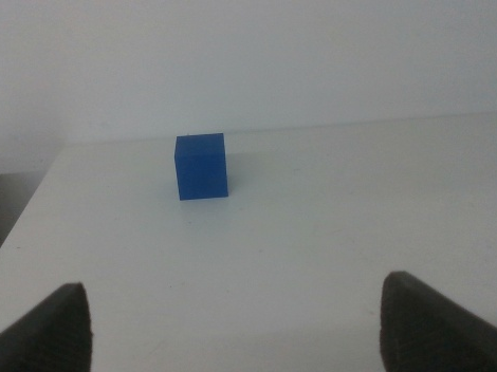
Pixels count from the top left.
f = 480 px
need to line the fingers up with the blue cube, which way, left or right?
Answer:
Left
I need the approach-axis distance from the fingertips to the blue cube. Measure in meters.
Answer:
~0.35 m
